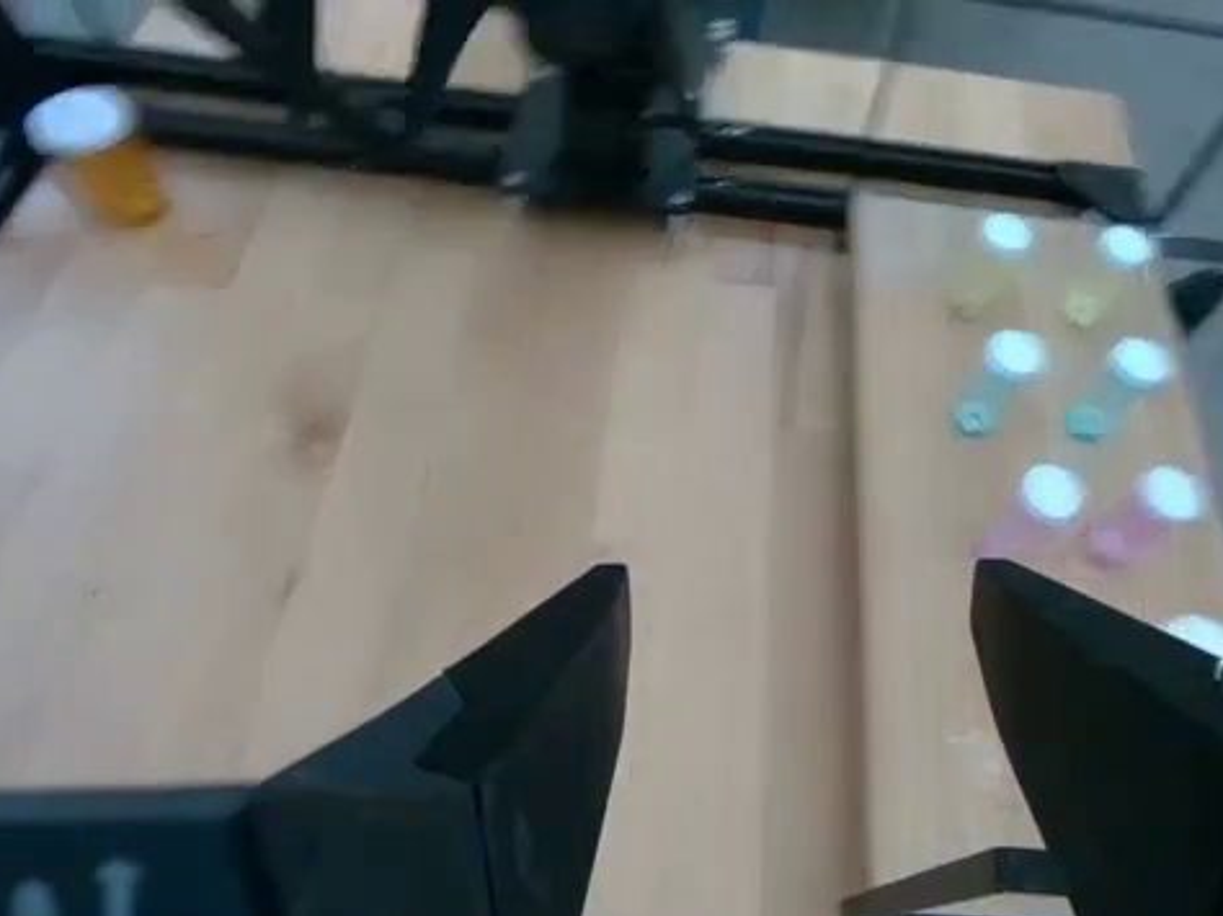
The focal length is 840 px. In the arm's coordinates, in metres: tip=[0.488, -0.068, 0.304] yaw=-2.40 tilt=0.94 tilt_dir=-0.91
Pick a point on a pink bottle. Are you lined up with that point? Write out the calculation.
Pink bottle: pixel (1162, 504)
Where the gripper would land if lowered vertically: (685, 879)
Gap right in the image ≈ 0.200 m
Gap up in the image ≈ 0.138 m
Image right, in the arm's axes = (cos(yaw), sin(yaw)) = (cos(-2.40), sin(-2.40)) = (-0.737, -0.675)
Image up, in the arm's axes = (-sin(yaw), cos(yaw)) = (0.675, -0.737)
Move = gap right × image right + gap up × image up = 0.200 × (-0.737, -0.675) + 0.138 × (0.675, -0.737) = (-0.054, -0.237) m
Goal = tip + move = (0.488, -0.068) + (-0.054, -0.237) = (0.434, -0.305) m
Length of the move = √((-0.054)² + (-0.237)²) = 0.243 m
Lined up (within 0.02 m)? 0.243 ≥ 0.02, so no
